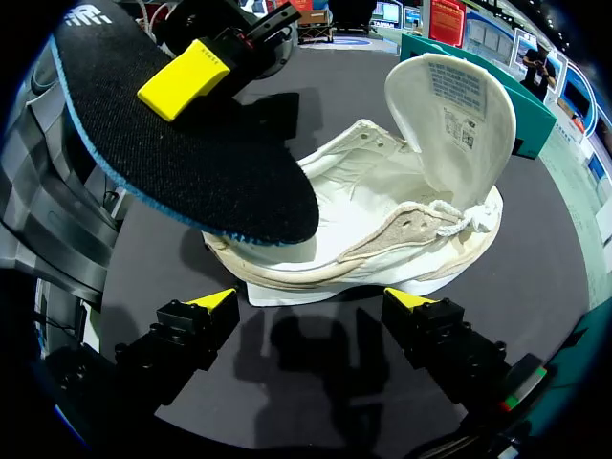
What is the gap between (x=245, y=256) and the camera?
0.362ft

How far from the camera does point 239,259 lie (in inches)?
4.25

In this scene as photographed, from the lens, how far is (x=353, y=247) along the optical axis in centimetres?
9.8

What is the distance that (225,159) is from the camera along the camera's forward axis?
0.257 feet

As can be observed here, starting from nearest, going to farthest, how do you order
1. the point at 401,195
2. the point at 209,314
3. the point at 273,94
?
the point at 209,314, the point at 401,195, the point at 273,94

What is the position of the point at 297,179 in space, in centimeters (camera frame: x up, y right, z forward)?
(2.4, -0.7, 11.7)

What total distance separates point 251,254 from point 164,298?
176 millimetres

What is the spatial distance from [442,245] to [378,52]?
0.92 m

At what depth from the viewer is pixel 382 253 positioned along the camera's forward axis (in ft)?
0.33

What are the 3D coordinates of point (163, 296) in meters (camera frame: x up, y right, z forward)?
(-0.094, -0.178, 0.186)

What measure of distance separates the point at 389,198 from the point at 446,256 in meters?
0.07

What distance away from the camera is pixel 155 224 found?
24.5 cm

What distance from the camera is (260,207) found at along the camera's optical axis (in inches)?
3.35

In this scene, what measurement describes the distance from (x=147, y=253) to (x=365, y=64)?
0.75 m

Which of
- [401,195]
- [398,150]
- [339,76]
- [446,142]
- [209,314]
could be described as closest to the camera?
[209,314]

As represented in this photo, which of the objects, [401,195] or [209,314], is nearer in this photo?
[209,314]

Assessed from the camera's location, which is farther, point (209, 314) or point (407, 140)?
point (407, 140)

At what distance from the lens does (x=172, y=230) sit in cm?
23.5

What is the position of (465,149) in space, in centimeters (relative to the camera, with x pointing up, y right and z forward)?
(4.0, 8.9, 8.6)

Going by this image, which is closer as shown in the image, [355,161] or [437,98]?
[437,98]

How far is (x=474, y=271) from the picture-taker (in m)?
0.16

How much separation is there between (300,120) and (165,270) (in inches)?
12.43
